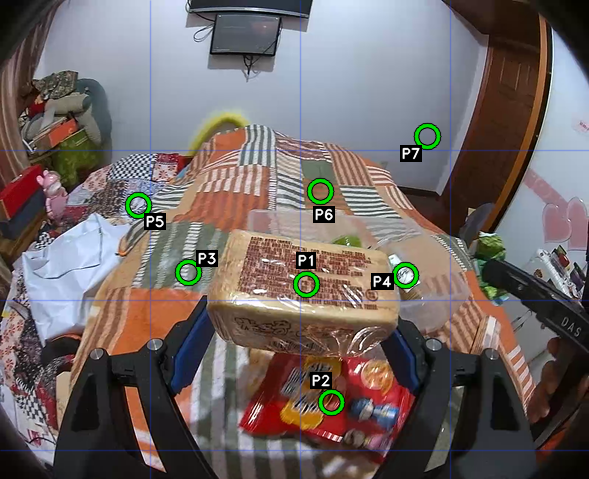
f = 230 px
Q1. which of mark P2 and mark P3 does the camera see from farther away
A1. Mark P3

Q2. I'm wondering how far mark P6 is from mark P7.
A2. 1721 mm

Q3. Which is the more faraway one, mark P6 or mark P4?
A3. Mark P6

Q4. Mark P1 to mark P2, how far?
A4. 108 mm

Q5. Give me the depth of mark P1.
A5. 82 mm

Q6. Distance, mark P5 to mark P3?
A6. 660 mm

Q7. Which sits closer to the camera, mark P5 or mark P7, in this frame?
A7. Mark P5

